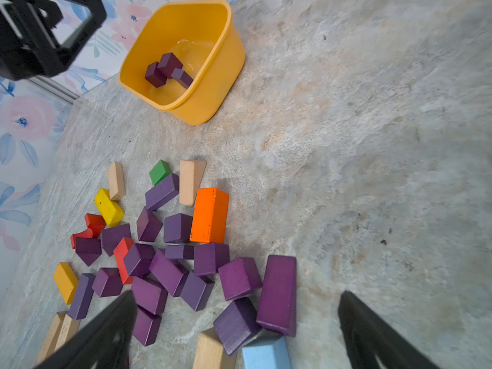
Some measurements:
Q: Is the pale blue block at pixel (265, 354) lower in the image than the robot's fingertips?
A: Yes
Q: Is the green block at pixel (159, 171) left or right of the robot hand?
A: Left
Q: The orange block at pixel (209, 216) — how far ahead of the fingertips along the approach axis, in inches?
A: About 5.8 in
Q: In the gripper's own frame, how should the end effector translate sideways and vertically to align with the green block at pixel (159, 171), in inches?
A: Left: 5.6 in / down: 2.0 in
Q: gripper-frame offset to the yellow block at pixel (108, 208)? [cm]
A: Left: 25.8 cm / down: 12.8 cm / forward: 27.2 cm
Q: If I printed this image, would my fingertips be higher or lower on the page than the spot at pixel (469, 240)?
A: Lower
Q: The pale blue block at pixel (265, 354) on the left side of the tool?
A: No
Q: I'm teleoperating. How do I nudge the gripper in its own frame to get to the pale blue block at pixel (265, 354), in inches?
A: Right: 0.8 in / down: 4.7 in / forward: 1.5 in
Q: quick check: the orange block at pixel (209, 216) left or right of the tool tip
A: Left
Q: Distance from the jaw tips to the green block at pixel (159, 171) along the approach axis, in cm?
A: About 25.8 cm
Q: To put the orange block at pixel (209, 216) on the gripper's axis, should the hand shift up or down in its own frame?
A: Down
